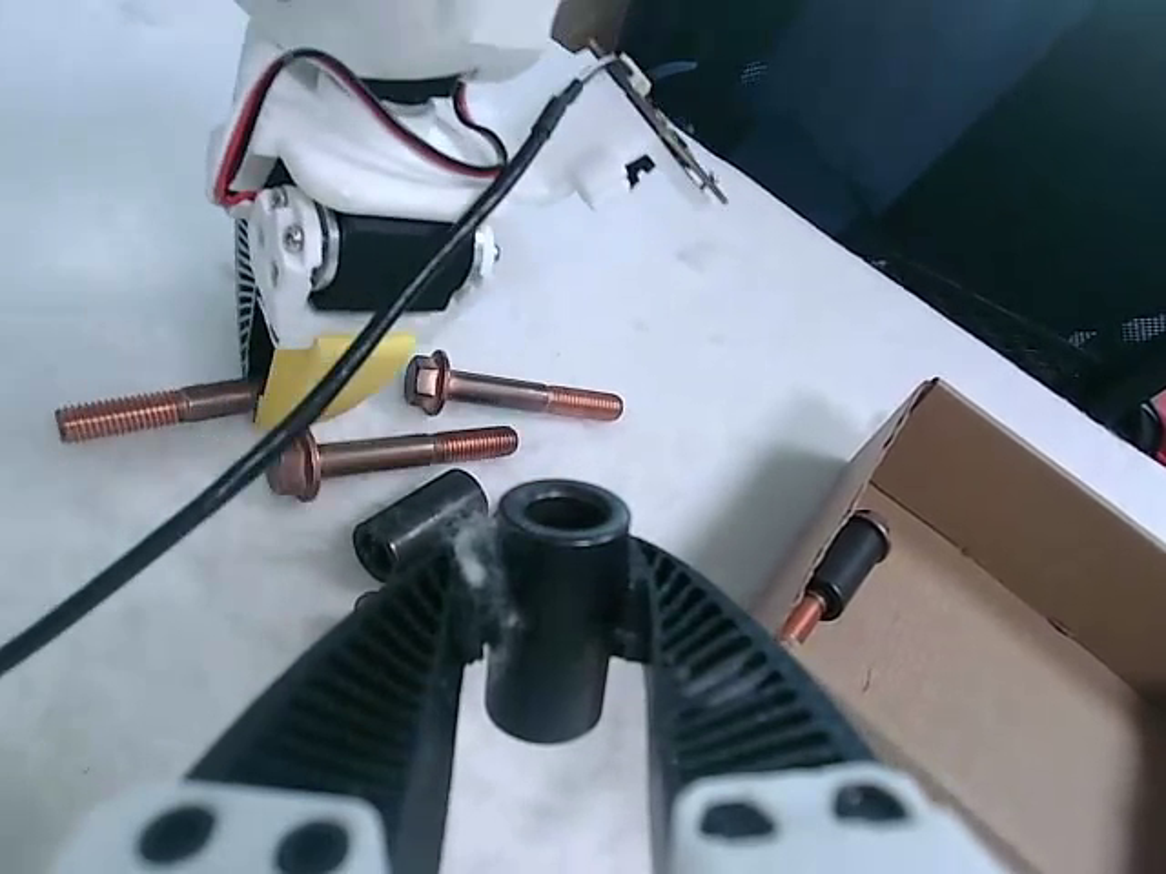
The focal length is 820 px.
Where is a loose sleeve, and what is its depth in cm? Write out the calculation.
Position in the image: (421, 525)
Opposite edges: (359, 562), (478, 481)
Apparent size = √((478 - 359)² + (562 - 481)²) = 144 px
Actual size ≈ 3.7 cm
Depth = focal length × actual size / apparent size = 820 × 3.7 / 144 = 21.1 cm
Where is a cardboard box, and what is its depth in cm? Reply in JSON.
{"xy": [1021, 601], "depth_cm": 29.4}
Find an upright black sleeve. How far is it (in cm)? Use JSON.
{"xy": [556, 629], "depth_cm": 11.5}
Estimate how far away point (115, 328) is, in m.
0.239
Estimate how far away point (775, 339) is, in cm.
35.5
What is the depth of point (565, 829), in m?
0.189
